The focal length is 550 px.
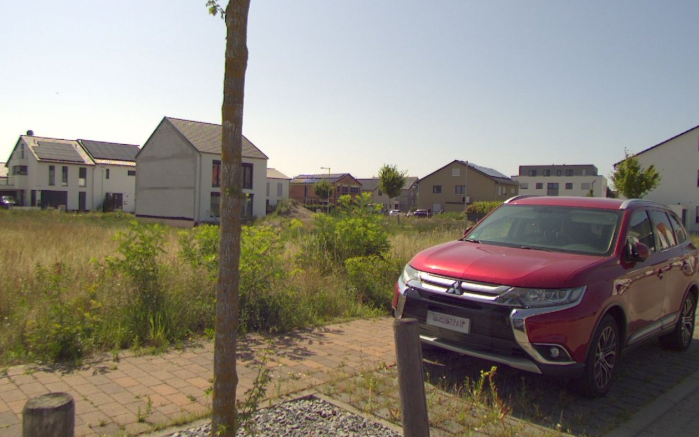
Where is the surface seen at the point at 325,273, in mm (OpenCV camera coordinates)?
(-397, 853, 8926)

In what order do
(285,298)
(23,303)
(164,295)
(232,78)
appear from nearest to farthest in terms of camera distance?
1. (232,78)
2. (23,303)
3. (164,295)
4. (285,298)

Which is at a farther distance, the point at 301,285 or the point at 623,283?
the point at 301,285

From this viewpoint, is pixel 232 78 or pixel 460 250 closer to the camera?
pixel 232 78

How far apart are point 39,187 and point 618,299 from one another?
66652 mm

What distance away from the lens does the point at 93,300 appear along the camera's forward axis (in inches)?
218

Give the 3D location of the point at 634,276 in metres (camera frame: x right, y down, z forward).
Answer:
(2.49, 0.49, 5.20)

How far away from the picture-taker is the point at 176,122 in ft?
167

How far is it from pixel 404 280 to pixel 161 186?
165 feet

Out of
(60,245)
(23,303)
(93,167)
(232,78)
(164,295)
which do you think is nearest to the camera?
(232,78)

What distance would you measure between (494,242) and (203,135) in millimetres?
48739

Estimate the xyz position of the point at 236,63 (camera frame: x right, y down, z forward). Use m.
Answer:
(-0.52, -0.69, 2.49)

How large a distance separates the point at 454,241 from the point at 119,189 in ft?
225

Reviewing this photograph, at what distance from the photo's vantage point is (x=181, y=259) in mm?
6591

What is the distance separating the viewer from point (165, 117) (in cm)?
5117

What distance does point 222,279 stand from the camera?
603 cm

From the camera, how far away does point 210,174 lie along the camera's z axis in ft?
159

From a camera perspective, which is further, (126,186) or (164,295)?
(126,186)

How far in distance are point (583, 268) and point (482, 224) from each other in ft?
5.73

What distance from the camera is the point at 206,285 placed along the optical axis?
21.5 feet

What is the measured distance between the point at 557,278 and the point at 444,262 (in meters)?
0.93

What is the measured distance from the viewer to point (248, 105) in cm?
259

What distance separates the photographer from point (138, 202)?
54.7 m
